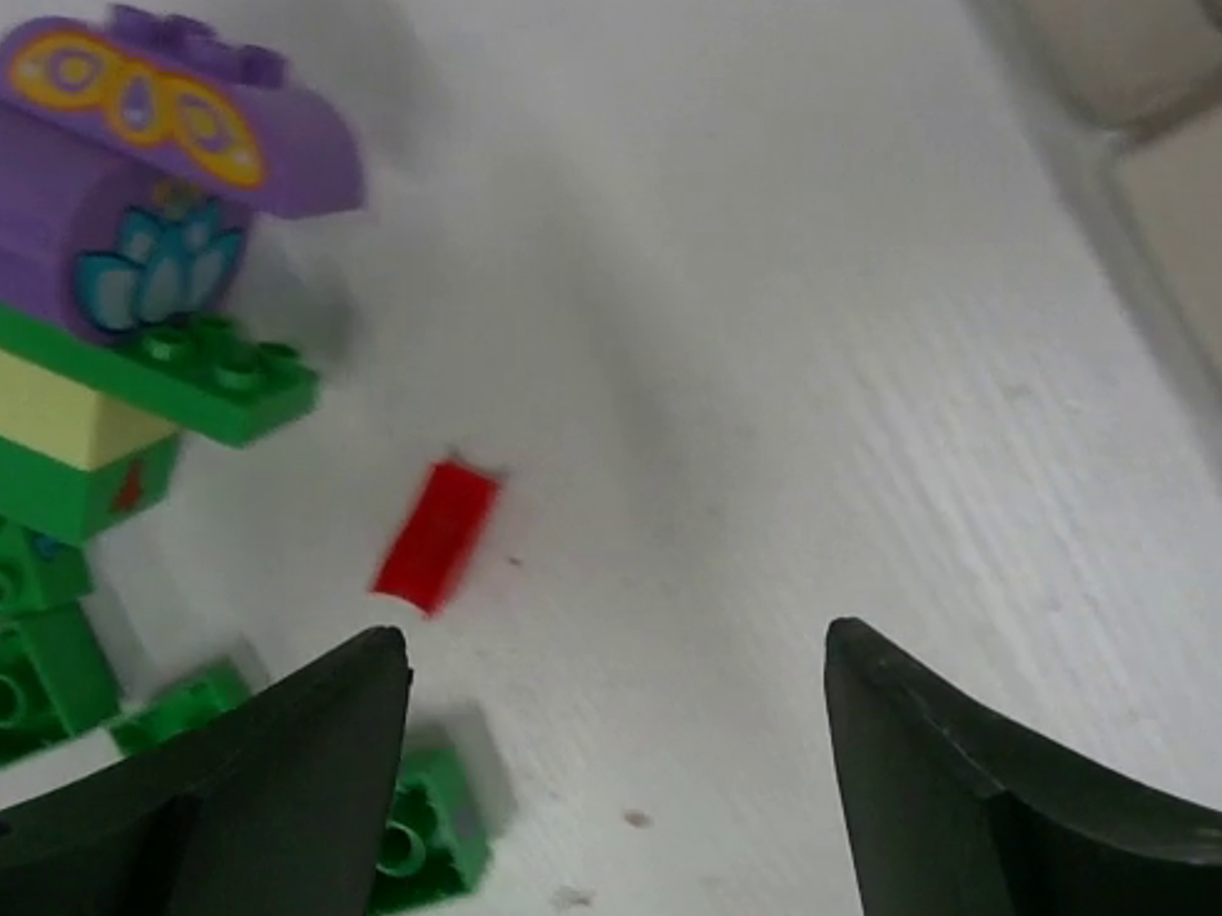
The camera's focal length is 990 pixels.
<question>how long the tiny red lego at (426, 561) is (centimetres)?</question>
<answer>3.3 centimetres end to end.</answer>
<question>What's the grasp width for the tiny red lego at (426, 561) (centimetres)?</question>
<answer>It's about 1.6 centimetres across.</answer>
